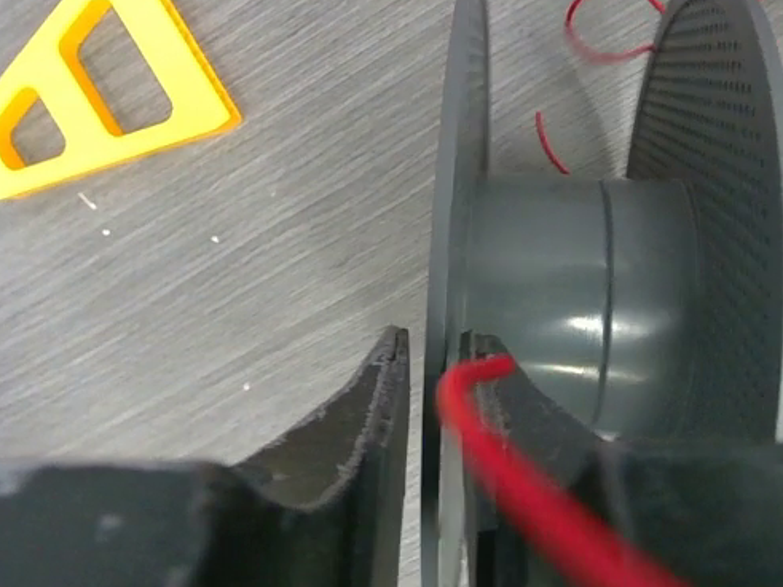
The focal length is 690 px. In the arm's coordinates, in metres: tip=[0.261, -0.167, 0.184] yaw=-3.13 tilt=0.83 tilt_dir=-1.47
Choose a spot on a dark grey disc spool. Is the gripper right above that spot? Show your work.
Dark grey disc spool: at (629, 279)
Spot straight below the gripper: (484, 280)
Error right in the picture ≈ 0.046 m
Error up in the picture ≈ 0.010 m
Picture right, in the arm's axes = (cos(yaw), sin(yaw)) = (cos(-3.13), sin(-3.13)) = (-1.000, -0.012)
Picture up, in the arm's axes = (-sin(yaw), cos(yaw)) = (0.012, -1.000)
Move = error right * picture right + error up * picture up = 0.046 * (-1.000, -0.012) + 0.010 * (0.012, -1.000) = (-0.046, -0.011) m
Goal = tip + move = (0.261, -0.167) + (-0.046, -0.011) = (0.215, -0.178) m
Length of the move = sqrt((-0.046)^2 + (-0.011)^2) = 0.047 m
Lined up (within 0.02 m)? 0.047 >= 0.02, so no
